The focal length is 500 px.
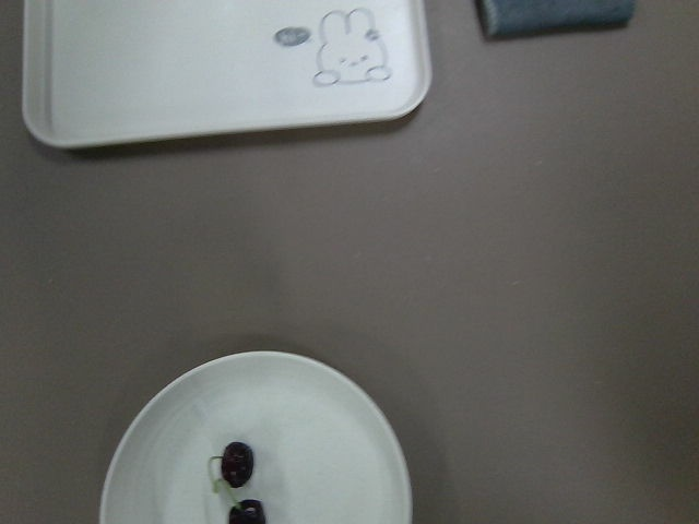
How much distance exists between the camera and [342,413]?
34.4 centimetres

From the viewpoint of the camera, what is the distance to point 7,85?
38.8 cm

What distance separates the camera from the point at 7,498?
0.339 m

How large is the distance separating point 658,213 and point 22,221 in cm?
47.5

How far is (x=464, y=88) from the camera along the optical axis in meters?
0.396

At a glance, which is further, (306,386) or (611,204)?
(611,204)

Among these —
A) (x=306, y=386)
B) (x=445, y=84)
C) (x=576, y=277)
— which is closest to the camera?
(x=306, y=386)

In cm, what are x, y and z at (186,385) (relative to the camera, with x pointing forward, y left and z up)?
(32.6, 10.6, -8.1)

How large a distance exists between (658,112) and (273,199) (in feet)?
1.013

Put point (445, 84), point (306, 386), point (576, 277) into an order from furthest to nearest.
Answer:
1. point (445, 84)
2. point (576, 277)
3. point (306, 386)

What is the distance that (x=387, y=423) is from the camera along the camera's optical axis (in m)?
0.333

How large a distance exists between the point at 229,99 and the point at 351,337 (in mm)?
202

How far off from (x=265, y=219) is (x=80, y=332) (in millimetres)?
153

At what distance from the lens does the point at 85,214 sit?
1.221 feet

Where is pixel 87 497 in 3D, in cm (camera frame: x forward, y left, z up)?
(34.0, 17.8, -16.0)

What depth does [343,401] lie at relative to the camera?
0.342 meters

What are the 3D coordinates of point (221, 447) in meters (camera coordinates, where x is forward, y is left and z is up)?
(0.339, 0.087, -0.125)

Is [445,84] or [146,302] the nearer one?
[146,302]

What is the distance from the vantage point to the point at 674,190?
1.267 ft

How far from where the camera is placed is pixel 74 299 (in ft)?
1.186

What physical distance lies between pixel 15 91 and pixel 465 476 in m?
0.440

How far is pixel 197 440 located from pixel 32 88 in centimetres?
29.1
